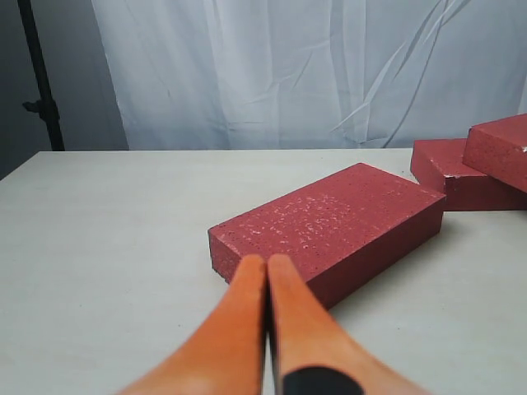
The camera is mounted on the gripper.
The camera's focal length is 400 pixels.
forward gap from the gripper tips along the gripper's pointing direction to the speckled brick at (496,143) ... 35 cm
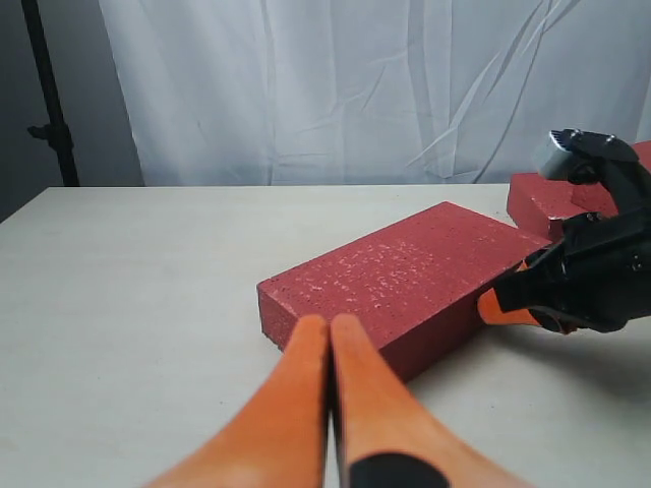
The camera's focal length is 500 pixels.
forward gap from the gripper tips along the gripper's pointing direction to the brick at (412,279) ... 26 cm
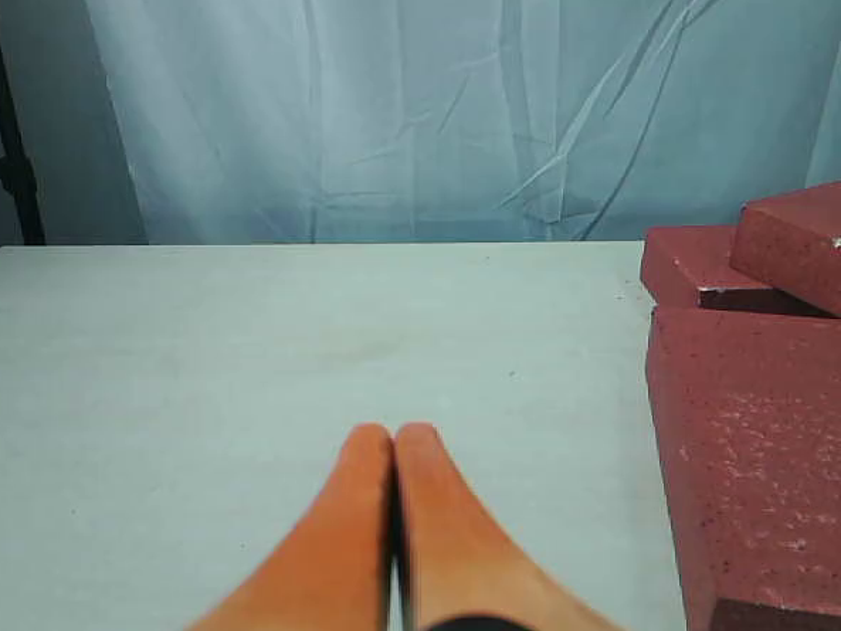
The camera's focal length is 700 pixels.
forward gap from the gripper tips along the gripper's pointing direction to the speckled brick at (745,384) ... 24 cm
